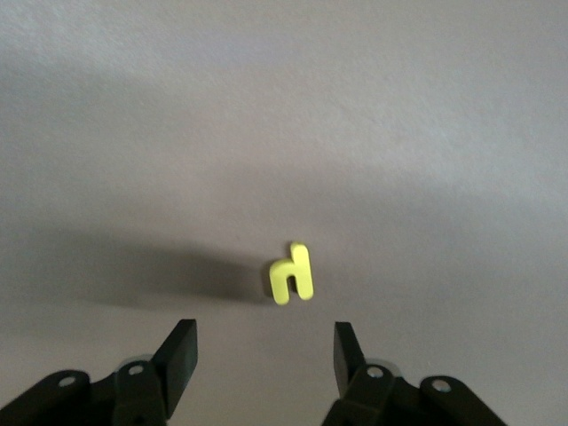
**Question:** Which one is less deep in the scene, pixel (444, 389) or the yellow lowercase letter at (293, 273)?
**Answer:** pixel (444, 389)

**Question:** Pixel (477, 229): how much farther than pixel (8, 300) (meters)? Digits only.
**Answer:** 0.031

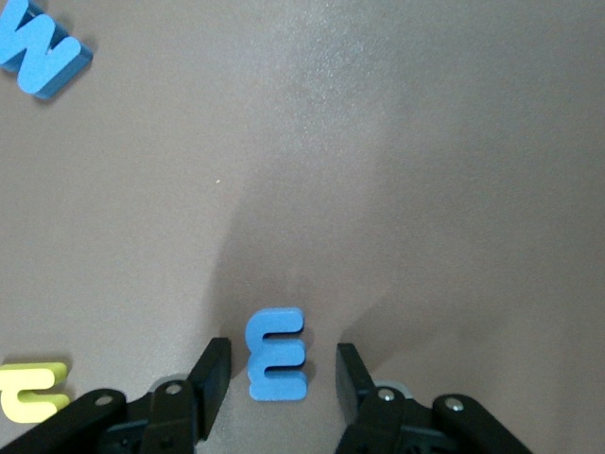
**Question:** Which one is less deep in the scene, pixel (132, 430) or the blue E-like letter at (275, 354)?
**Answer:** pixel (132, 430)

